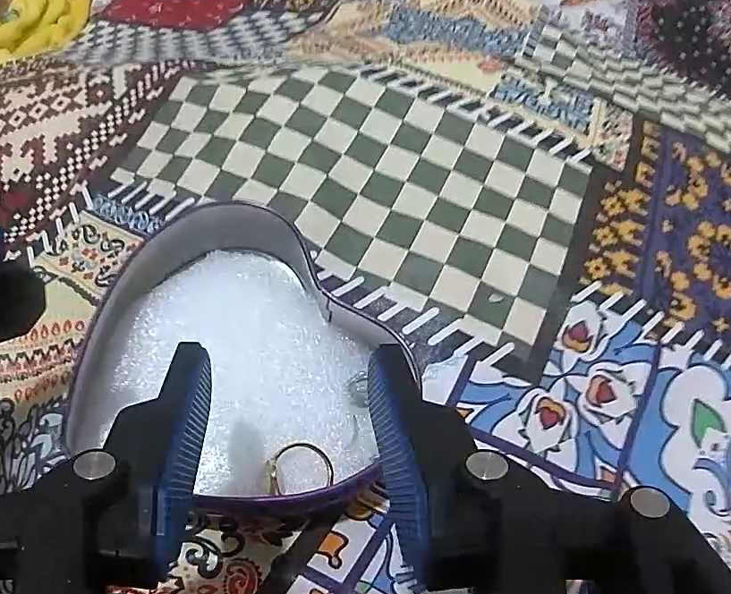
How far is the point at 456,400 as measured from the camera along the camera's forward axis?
18.4 centimetres

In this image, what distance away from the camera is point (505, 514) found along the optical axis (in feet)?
0.24

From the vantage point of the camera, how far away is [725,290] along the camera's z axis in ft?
0.67

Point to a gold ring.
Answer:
(301, 467)

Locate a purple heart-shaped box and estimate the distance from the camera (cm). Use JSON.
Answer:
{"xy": [211, 225], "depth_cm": 17.5}

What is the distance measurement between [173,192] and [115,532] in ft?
0.59

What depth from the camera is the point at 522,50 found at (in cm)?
34.1

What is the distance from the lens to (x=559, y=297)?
20.0cm

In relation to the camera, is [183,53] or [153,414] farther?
[183,53]

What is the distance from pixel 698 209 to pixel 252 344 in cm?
20.7

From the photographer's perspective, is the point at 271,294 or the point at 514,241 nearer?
the point at 271,294

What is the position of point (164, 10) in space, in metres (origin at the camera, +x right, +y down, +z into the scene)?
(-0.189, -0.274, 0.454)

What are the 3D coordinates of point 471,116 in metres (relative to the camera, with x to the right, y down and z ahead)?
(0.049, -0.079, 0.237)

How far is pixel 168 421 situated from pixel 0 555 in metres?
0.04

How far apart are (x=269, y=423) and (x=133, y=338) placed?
1.90 inches

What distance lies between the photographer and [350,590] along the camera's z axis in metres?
0.14

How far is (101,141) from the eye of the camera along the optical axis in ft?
0.81

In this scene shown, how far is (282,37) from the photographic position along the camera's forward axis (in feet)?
1.27

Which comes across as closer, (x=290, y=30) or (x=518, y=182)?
(x=518, y=182)
